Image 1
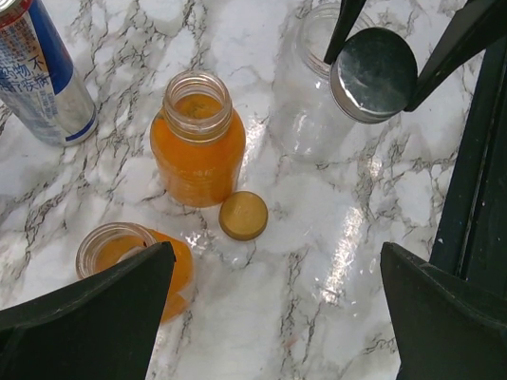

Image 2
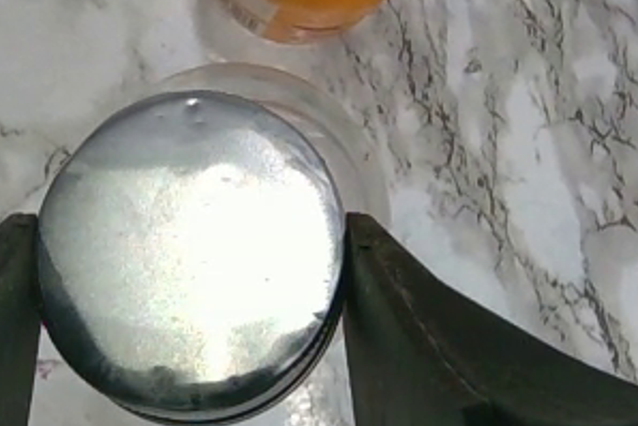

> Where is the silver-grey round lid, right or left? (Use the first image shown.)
right
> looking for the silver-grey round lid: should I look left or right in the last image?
left
